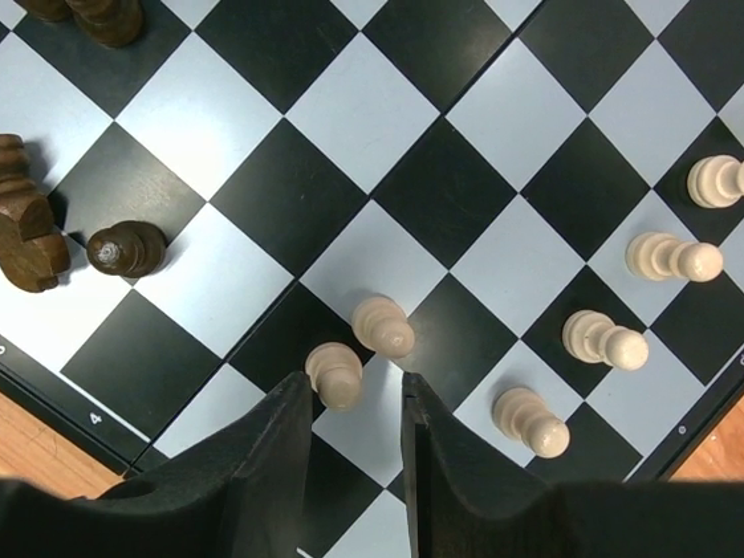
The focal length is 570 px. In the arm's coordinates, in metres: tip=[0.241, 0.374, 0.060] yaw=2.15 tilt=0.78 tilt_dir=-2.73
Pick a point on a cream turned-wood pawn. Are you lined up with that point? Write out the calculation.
Cream turned-wood pawn: at (525, 420)
Where the gripper would land, going straight down: (355, 389)
Error right in the picture ≈ 0.050 m
Error up in the picture ≈ -0.013 m
Picture right, in the arm's axes = (cos(yaw), sin(yaw)) = (cos(2.15), sin(2.15)) = (-0.547, 0.837)
Picture up, in the arm's axes = (-sin(yaw), cos(yaw)) = (-0.837, -0.547)
Move = error right · picture right + error up · picture up = 0.050 · (-0.547, 0.837) + (-0.013) · (-0.837, -0.547) = (-0.016, 0.049) m
Goal = tip + move = (0.241, 0.374) + (-0.016, 0.049) = (0.225, 0.423) m
Length of the move = √((-0.016)² + 0.049²) = 0.052 m
Lined up (within 0.02 m)? 0.052 ≥ 0.02, so no
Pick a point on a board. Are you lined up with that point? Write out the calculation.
Board: at (427, 153)
Where the gripper would land, going straight down: (355, 389)
Error right in the picture ≈ 0.024 m
Error up in the picture ≈ 0.064 m
Picture right, in the arm's axes = (cos(yaw), sin(yaw)) = (cos(2.15), sin(2.15)) = (-0.547, 0.837)
Picture up, in the arm's axes = (-sin(yaw), cos(yaw)) = (-0.837, -0.547)
Move = error right · picture right + error up · picture up = 0.024 · (-0.547, 0.837) + 0.064 · (-0.837, -0.547) = (-0.067, -0.015) m
Goal = tip + move = (0.241, 0.374) + (-0.067, -0.015) = (0.174, 0.359) m
Length of the move = √((-0.067)² + (-0.015)²) = 0.069 m
Lined up (within 0.02 m)? 0.069 ≥ 0.02, so no
